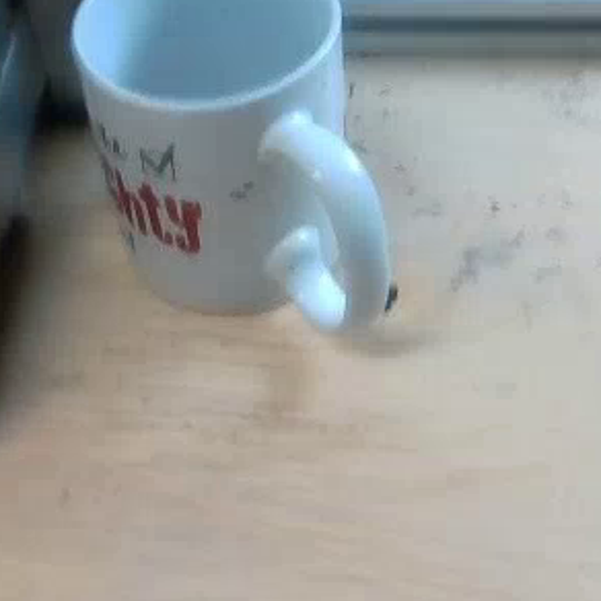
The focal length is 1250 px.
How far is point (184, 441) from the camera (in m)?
0.391
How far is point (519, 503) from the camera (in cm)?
36.9
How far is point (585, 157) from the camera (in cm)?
46.5
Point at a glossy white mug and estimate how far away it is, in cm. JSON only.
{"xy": [206, 46], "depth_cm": 42.9}
